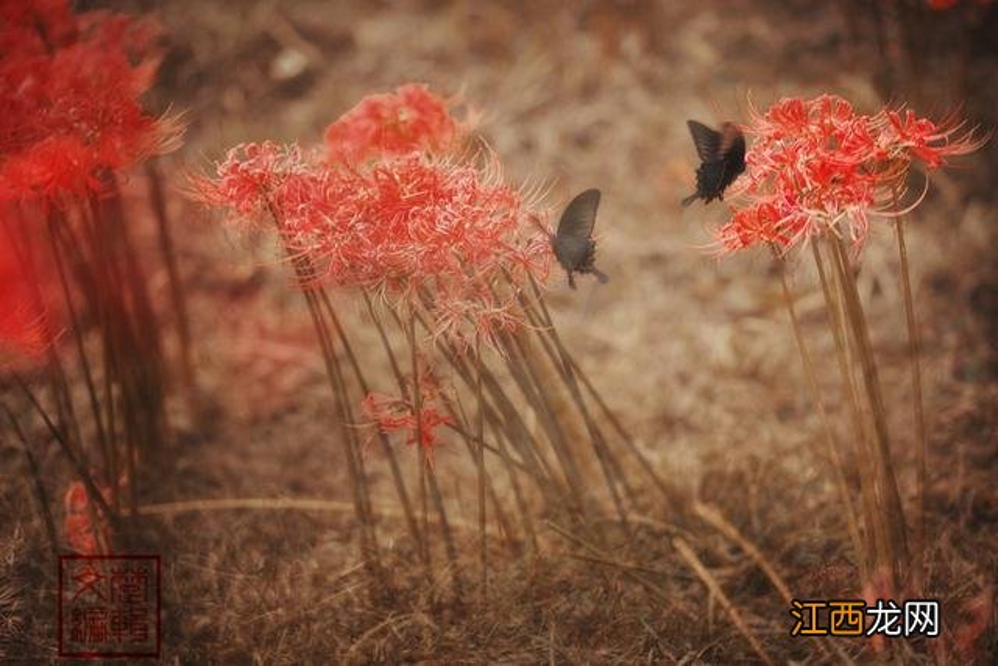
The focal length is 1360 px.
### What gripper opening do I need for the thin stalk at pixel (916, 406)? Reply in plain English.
0.01 meters or so.

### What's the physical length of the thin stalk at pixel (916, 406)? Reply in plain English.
It measures roughly 0.37 meters.

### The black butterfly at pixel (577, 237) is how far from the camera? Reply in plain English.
Roughly 1.22 meters.

